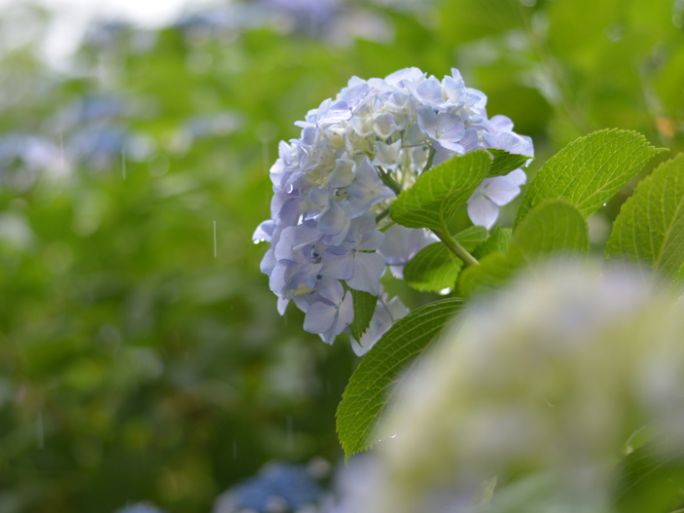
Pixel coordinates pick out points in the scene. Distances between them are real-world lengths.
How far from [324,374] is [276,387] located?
0.37m

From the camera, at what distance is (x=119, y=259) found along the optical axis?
1.87 metres

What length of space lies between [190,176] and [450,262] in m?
1.19

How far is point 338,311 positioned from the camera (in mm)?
587

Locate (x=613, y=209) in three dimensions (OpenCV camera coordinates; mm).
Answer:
(413, -71, 1214)

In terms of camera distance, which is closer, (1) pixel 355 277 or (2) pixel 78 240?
(1) pixel 355 277

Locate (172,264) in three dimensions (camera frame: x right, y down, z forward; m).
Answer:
(-0.44, 0.02, 1.98)

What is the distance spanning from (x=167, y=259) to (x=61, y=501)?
0.64 meters

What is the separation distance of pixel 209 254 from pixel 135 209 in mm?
344

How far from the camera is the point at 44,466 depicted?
1.65 meters

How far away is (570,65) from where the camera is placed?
1306 millimetres

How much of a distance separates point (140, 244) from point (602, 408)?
1.66 m

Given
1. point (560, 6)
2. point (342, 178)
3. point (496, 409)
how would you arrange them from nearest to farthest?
point (496, 409)
point (342, 178)
point (560, 6)

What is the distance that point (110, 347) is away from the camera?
1855 mm

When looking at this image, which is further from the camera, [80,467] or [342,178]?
[80,467]

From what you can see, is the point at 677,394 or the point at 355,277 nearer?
the point at 677,394

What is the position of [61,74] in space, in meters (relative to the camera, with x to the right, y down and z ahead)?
(-0.98, -0.64, 2.67)

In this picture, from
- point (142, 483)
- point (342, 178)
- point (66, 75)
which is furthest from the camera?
point (66, 75)

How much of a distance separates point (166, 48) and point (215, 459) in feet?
4.40

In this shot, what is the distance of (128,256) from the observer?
1.87 m

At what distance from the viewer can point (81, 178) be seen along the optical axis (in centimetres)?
197

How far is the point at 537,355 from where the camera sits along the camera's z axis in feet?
0.99

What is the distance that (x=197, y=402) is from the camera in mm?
1835
